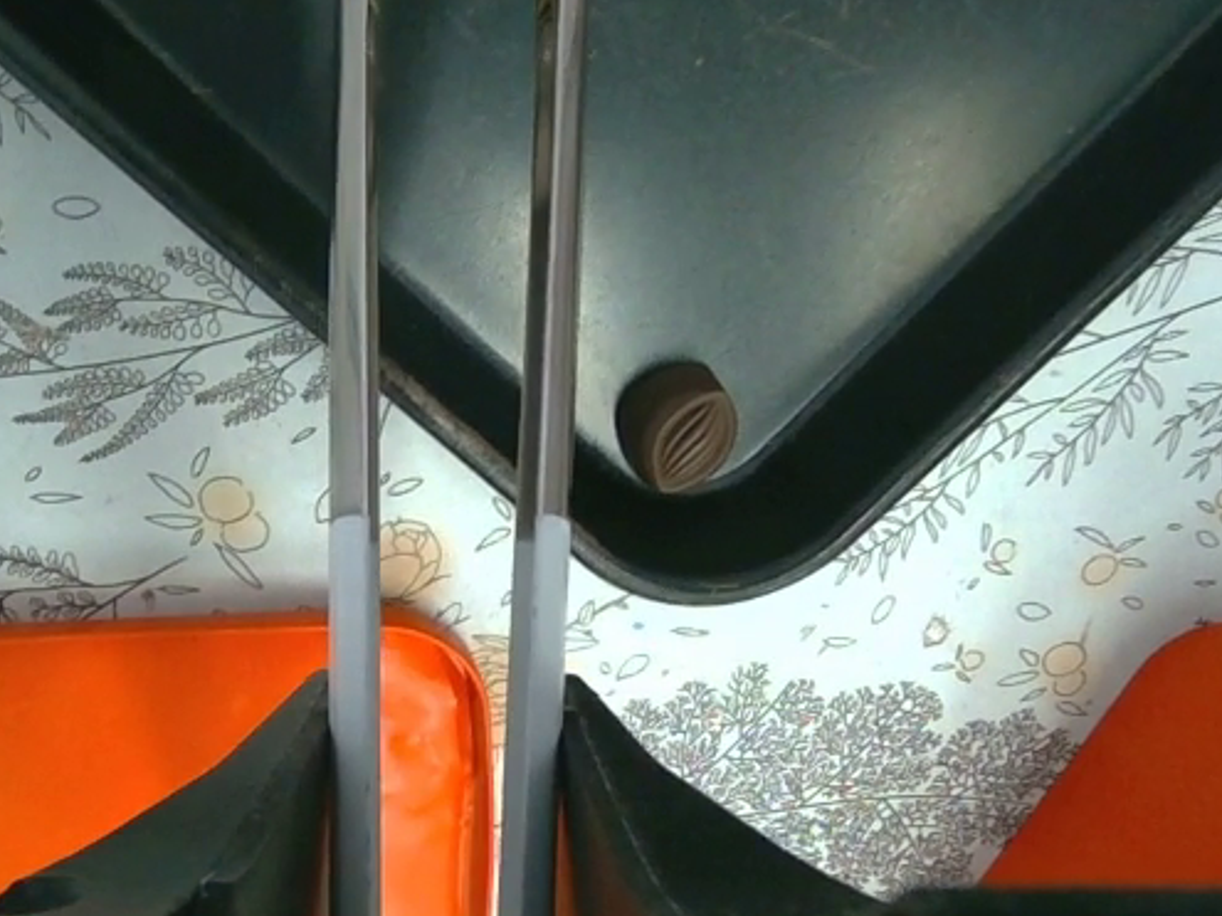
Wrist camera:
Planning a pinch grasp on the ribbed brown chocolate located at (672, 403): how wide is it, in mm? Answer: 23
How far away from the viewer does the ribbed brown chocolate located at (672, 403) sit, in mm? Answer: 206
